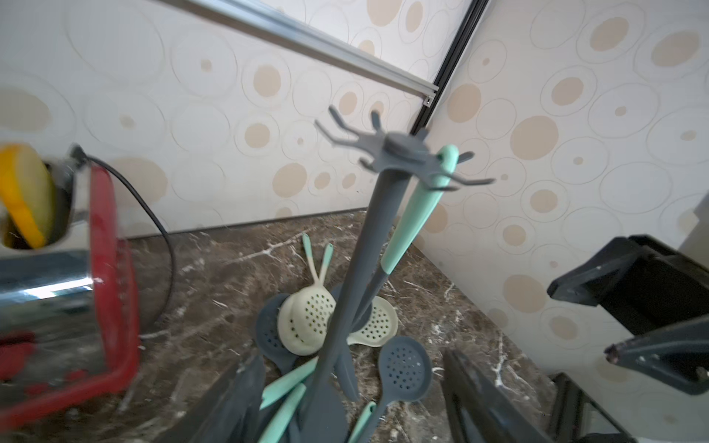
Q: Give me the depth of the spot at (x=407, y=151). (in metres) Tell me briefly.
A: Roughly 0.130 m.
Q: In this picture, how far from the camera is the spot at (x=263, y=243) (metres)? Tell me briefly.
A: Roughly 0.609 m from the viewpoint.
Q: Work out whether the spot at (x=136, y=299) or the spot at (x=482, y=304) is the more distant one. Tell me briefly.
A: The spot at (x=482, y=304).
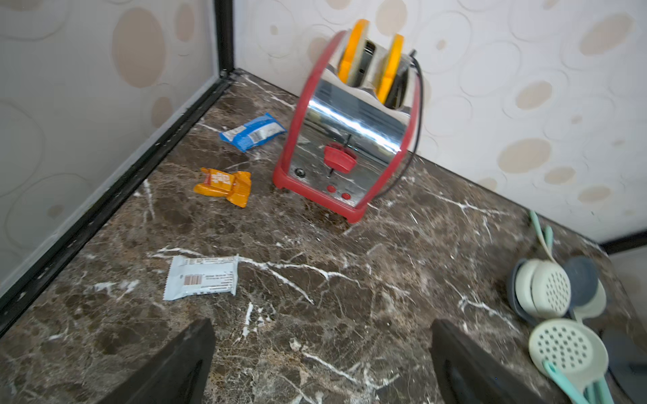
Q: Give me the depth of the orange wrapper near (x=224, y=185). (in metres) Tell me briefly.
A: Roughly 0.368 m.
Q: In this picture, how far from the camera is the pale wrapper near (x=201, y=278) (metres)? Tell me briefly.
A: Roughly 0.298 m from the viewpoint.
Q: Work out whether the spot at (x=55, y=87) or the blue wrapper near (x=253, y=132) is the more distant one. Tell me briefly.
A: The blue wrapper near (x=253, y=132).
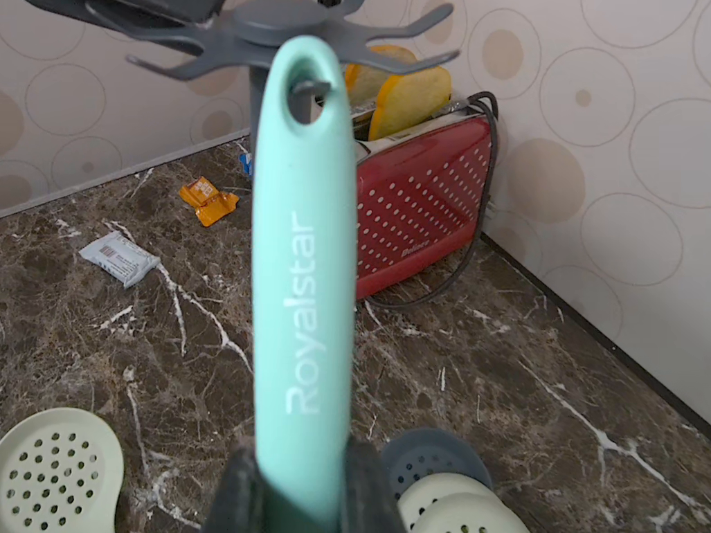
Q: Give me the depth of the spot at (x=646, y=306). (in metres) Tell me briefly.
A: Roughly 0.581 m.
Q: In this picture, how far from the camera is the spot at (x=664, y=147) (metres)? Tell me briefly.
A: Roughly 0.496 m from the viewpoint.
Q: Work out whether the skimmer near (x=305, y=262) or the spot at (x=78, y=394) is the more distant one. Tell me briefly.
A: The spot at (x=78, y=394).
